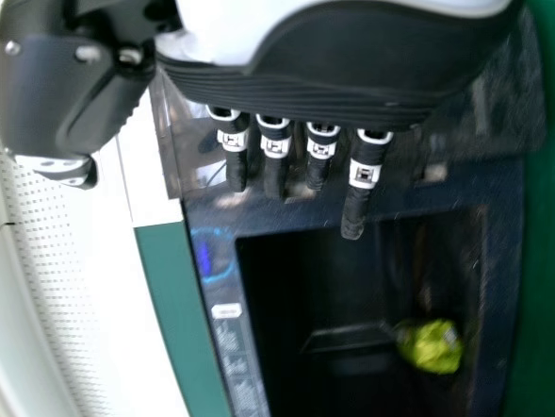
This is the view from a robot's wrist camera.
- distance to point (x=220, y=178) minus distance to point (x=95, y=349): -0.577 metres
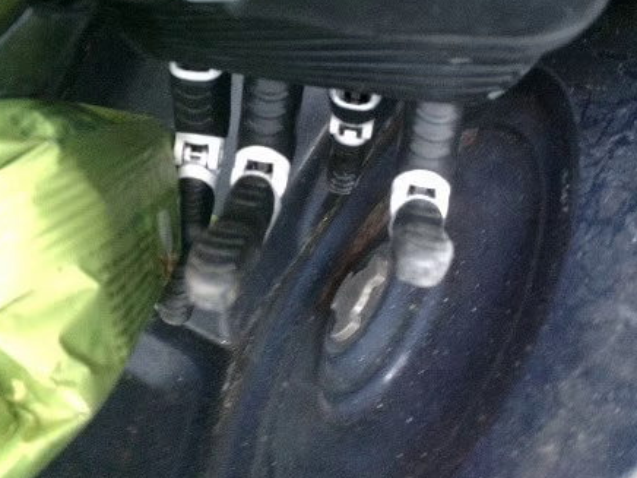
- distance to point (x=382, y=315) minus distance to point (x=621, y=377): 0.119 metres
